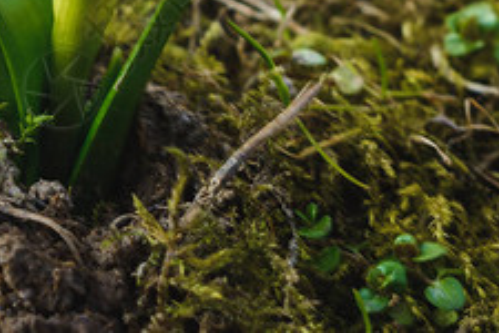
Prompt: i need the depth for the green sprout at (49, 1)
A) 73.9 cm
B) 122.1 cm
C) 27.1 cm
D) 44.7 cm
Response: C

